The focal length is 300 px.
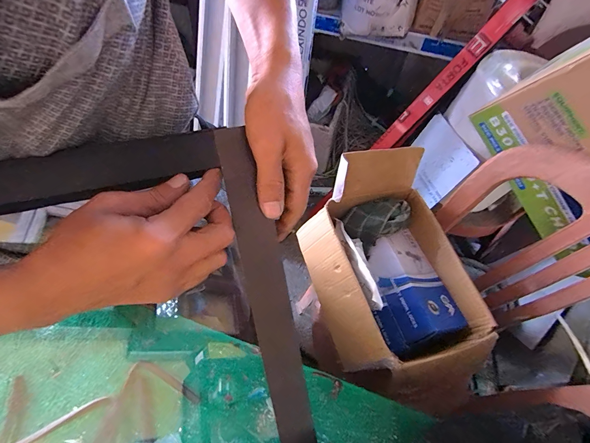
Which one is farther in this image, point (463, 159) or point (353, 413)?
point (463, 159)

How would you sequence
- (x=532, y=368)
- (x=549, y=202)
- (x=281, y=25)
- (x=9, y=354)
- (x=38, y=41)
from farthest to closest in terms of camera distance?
(x=532, y=368) → (x=549, y=202) → (x=9, y=354) → (x=281, y=25) → (x=38, y=41)

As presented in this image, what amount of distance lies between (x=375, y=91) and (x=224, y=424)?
151.8 centimetres

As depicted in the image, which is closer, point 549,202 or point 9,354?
point 9,354

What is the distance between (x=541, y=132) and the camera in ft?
1.677

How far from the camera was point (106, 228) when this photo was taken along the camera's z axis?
200mm

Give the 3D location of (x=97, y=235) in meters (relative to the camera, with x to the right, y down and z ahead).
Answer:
(-0.131, 0.010, 0.198)

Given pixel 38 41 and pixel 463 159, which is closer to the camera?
pixel 38 41

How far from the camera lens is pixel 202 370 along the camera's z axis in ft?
1.442

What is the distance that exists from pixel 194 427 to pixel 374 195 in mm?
510

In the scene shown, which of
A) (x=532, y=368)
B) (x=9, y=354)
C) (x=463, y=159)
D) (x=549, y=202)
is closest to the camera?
(x=9, y=354)

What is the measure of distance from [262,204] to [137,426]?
366 millimetres

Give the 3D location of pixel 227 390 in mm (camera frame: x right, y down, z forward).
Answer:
(-96, 242, 427)

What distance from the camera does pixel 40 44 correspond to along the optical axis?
0.157m

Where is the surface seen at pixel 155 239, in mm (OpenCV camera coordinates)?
(-96, 13, 205)

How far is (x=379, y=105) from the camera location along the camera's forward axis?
1.502 metres

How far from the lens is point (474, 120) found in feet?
2.095

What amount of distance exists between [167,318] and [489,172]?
2.094ft

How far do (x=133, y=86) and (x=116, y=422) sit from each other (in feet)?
1.384

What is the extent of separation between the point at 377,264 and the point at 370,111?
1.137 m

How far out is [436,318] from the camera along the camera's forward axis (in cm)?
53.2

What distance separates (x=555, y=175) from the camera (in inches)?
19.37

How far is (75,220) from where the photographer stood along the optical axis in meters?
0.202
